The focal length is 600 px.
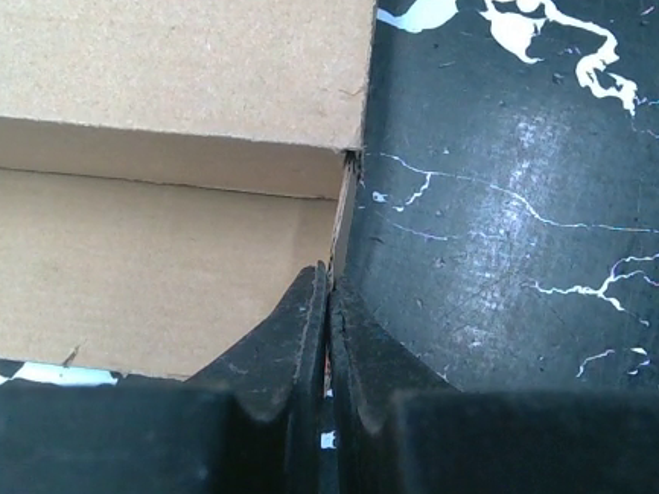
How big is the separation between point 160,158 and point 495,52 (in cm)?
11.0

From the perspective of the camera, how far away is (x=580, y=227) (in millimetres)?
185

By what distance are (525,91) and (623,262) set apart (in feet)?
0.201

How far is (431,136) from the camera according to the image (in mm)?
188

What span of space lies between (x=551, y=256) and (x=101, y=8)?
144 mm

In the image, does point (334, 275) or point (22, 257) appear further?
point (22, 257)

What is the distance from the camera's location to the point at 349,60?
0.126m

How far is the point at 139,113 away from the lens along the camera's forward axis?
12.8cm

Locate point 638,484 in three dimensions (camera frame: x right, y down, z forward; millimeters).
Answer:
(16, 12, 31)

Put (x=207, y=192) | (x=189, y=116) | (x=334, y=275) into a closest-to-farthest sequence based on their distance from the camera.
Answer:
1. (x=189, y=116)
2. (x=334, y=275)
3. (x=207, y=192)

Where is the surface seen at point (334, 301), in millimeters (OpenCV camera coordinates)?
(1, 11, 124)

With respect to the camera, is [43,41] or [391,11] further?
[391,11]

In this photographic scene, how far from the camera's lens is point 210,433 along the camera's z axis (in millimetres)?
35

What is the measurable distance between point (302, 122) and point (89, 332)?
10.2cm

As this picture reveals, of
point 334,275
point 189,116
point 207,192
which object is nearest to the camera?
point 189,116

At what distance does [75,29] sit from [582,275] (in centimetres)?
15.7

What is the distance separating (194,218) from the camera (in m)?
0.183

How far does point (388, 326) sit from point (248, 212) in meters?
0.056

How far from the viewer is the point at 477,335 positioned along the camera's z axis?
185 millimetres

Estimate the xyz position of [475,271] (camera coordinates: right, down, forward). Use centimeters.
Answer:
(4.5, 0.7, 18.6)

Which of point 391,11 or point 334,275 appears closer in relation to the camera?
point 334,275

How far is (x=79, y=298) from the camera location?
0.601ft

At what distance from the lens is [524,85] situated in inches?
7.36
